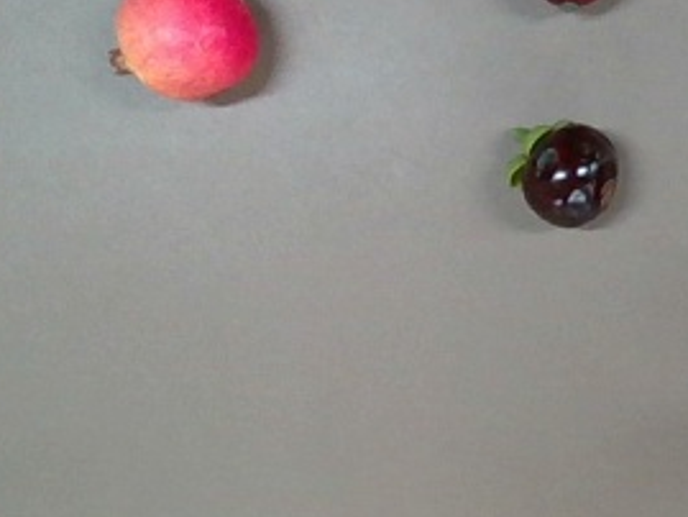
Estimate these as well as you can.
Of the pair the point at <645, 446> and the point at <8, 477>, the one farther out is the point at <8, 477>.
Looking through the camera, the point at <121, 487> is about 27.6 inches away.
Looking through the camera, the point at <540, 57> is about 24.0 inches away.
